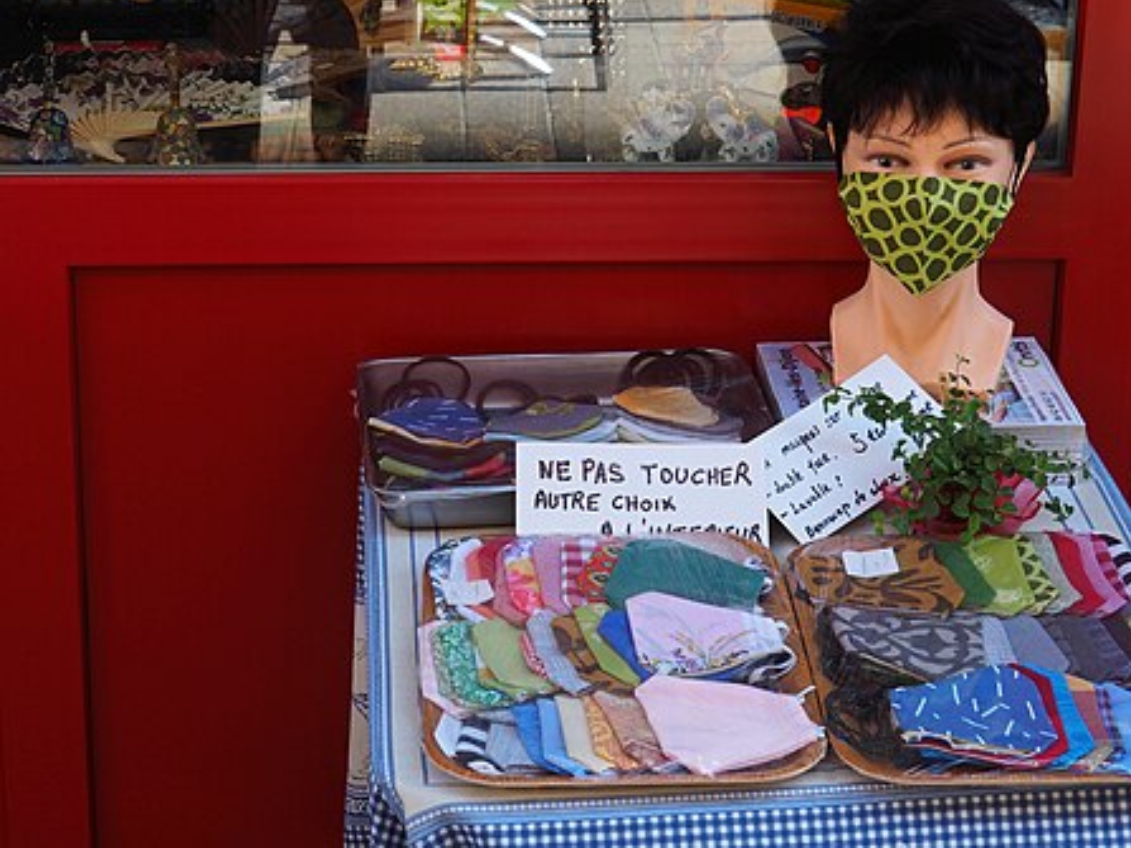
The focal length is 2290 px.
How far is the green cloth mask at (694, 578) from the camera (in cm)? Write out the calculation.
Edge pixels: (606, 579), (766, 579)
Real span ≈ 18.6 cm
Apparent span = 766 - 606 = 160 px
Distance = focal length * real span / apparent span = 2290 * 18.6 / 160 = 266.2 cm
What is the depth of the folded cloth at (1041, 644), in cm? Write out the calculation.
Edge pixels: (1018, 616), (1062, 673)
Real span ≈ 7.9 cm
Apparent span = sqrt((1062 - 1018)^2 + (673 - 616)^2) = 72 px
Distance = focal length * real span / apparent span = 2290 * 7.9 / 72 = 251.3 cm
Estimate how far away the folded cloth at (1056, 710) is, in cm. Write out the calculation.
Edge pixels: (1038, 670), (1063, 767)
Real span ≈ 10.4 cm
Apparent span = sqrt((1063 - 1038)^2 + (767 - 670)^2) = 100 px
Distance = focal length * real span / apparent span = 2290 * 10.4 / 100 = 238.2 cm
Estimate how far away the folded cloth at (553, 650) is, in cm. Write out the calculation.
Edge pixels: (536, 611), (578, 695)
Real span ≈ 10.3 cm
Apparent span = sqrt((578 - 536)^2 + (695 - 611)^2) = 94 px
Distance = focal length * real span / apparent span = 2290 * 10.3 / 94 = 250.9 cm
